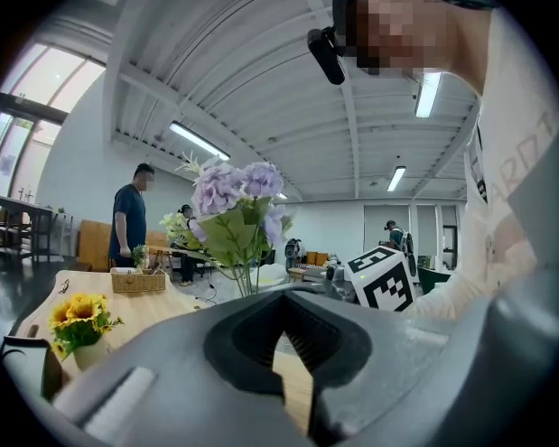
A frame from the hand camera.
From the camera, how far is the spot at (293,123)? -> About 185.4 cm.
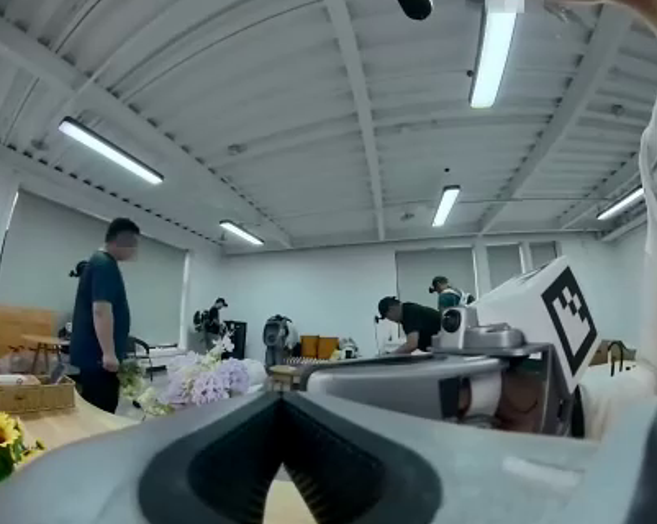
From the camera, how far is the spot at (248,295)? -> About 495.1 cm.
